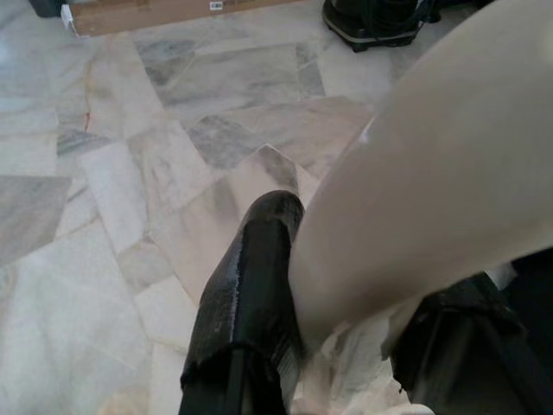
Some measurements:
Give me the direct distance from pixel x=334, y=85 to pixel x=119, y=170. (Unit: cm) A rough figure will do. ~70 cm
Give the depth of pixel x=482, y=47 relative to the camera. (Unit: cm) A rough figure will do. ~7 cm
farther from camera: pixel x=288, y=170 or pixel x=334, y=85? Pixel x=334, y=85
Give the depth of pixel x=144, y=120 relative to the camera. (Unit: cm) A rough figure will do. ~105 cm
